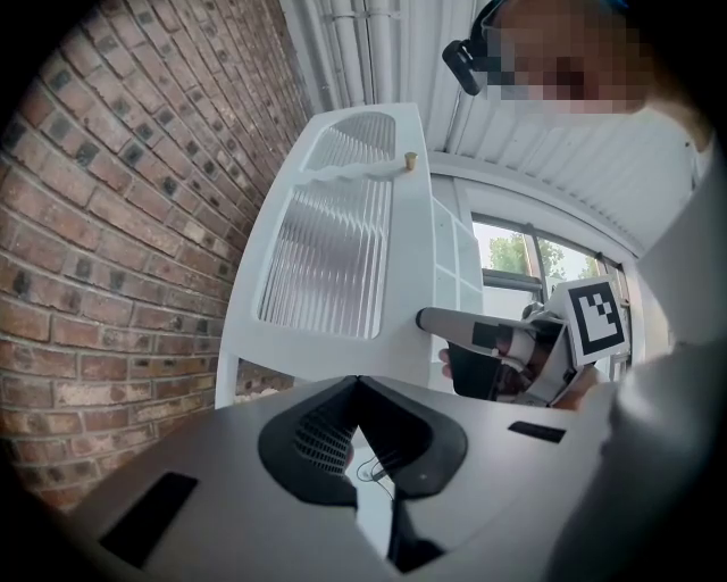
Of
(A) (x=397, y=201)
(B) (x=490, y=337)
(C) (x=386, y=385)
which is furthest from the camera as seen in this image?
(A) (x=397, y=201)

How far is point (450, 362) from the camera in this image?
17.5 centimetres

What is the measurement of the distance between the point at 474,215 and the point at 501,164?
1.998ft

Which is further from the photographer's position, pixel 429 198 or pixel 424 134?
pixel 424 134

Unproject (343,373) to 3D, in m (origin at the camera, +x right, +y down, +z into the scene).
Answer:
(-0.020, 0.088, 0.166)

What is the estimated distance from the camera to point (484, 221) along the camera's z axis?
153.8 centimetres

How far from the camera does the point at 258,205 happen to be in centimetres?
55.9

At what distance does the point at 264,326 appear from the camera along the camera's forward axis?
204 mm

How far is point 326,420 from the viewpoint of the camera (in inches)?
2.71

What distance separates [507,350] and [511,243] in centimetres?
209.0

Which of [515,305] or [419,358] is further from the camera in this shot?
[515,305]

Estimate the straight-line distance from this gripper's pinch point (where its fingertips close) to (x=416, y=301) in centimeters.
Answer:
9.5

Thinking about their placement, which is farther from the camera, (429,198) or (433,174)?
(433,174)

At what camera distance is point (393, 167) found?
0.225m

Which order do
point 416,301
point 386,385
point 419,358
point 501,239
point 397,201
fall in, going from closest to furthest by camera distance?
1. point 386,385
2. point 419,358
3. point 416,301
4. point 397,201
5. point 501,239

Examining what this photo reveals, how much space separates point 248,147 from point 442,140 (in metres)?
1.578

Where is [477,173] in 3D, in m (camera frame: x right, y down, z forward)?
(1.031, -1.033, 1.193)

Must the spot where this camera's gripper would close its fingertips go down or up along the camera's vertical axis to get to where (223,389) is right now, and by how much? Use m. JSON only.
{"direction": "down", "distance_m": 0.118}

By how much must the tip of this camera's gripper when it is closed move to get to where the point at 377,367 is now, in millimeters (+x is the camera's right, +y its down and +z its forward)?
(7, 24, 48)

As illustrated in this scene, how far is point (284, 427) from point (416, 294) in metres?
0.167

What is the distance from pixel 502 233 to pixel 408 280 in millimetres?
2061

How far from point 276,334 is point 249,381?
24.33 inches

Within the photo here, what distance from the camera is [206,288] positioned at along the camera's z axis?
39.3 cm

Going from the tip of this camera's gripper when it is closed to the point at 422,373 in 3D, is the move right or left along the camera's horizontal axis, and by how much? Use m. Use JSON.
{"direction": "right", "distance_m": 0.048}

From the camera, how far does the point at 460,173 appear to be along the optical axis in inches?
49.03

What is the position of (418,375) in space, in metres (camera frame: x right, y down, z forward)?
(0.053, 0.083, 0.147)

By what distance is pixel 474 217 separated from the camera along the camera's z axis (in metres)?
1.554
